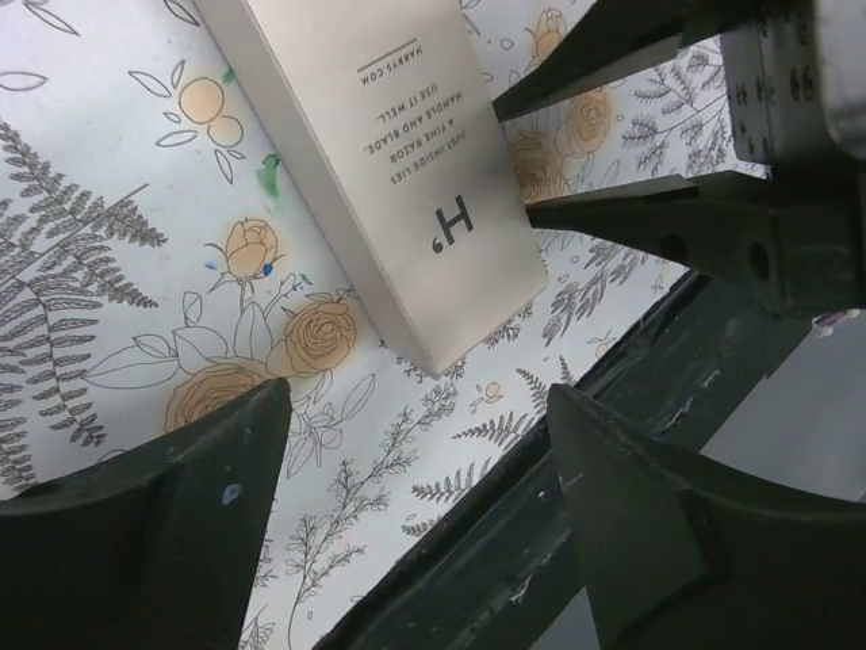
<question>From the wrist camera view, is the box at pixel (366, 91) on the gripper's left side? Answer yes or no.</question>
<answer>yes</answer>
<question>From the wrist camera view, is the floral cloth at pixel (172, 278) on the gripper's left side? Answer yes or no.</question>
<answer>yes</answer>
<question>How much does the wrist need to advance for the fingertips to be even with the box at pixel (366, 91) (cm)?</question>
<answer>5.3 centimetres</answer>
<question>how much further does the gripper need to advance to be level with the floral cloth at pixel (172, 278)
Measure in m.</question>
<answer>0.030 metres</answer>
